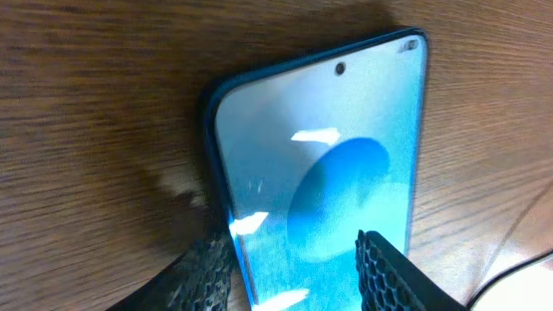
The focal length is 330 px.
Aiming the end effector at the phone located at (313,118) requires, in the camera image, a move up.
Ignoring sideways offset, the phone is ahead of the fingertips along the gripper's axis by 1.2 centimetres.
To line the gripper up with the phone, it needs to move 0.5 centimetres right.
